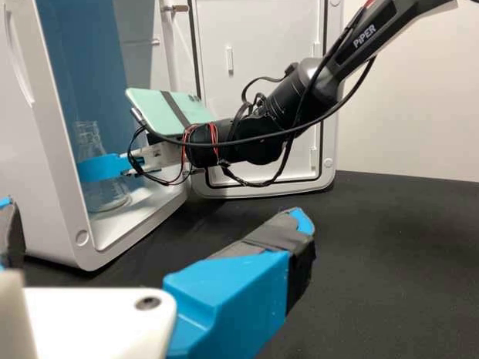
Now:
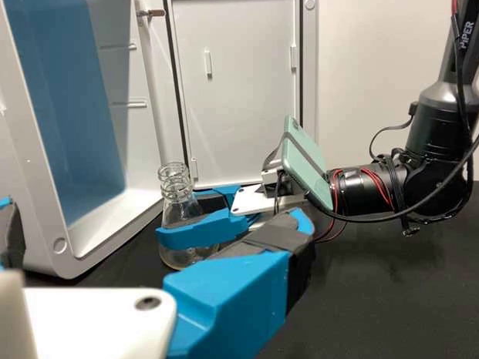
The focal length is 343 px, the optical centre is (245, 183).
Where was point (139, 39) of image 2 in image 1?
[162, 35]
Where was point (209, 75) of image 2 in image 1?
[230, 71]
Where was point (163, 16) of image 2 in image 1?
[186, 12]
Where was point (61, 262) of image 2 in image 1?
[82, 254]
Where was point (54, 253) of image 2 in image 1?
[76, 246]
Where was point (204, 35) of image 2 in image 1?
[227, 31]
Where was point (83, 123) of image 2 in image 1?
[104, 118]
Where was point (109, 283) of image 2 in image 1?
[128, 276]
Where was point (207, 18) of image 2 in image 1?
[230, 14]
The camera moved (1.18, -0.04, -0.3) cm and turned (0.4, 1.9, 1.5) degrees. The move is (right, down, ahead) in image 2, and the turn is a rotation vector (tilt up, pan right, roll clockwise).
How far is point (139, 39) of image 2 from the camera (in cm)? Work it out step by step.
Match in image 1: (162, 35)
Lens distortion: small
With the camera's turn undone = (162, 35) rotated by (-0.4, -1.9, -1.5) degrees = (146, 39)
Disparity in x = 146 - 139 = 7 px, too small to triangulate
Depth by eye ~ 52.6 cm
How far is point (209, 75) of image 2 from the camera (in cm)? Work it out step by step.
Match in image 1: (230, 71)
Lens distortion: small
With the camera's turn undone = (230, 71) rotated by (-0.4, -1.9, -1.5) degrees = (216, 74)
Disparity in x = 216 - 209 = 7 px, too small to triangulate
Depth by eye ~ 55.9 cm
